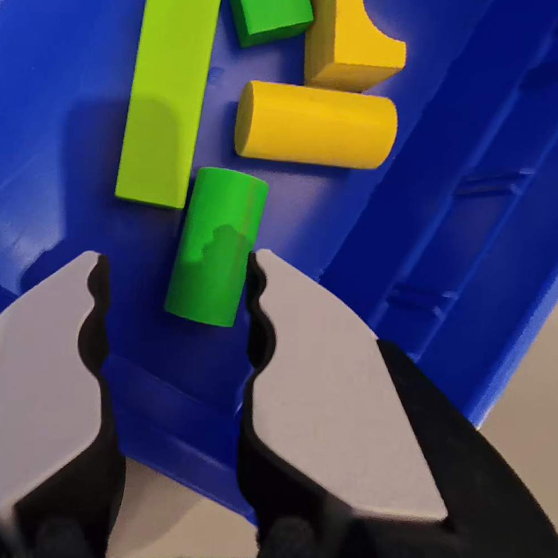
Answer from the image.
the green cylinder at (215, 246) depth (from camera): 18 cm
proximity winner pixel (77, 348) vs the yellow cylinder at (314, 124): pixel (77, 348)
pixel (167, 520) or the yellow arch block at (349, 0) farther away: pixel (167, 520)
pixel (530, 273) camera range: 15 cm
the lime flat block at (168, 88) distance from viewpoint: 18 cm
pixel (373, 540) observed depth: 6 cm
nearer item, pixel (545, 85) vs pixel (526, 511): pixel (526, 511)
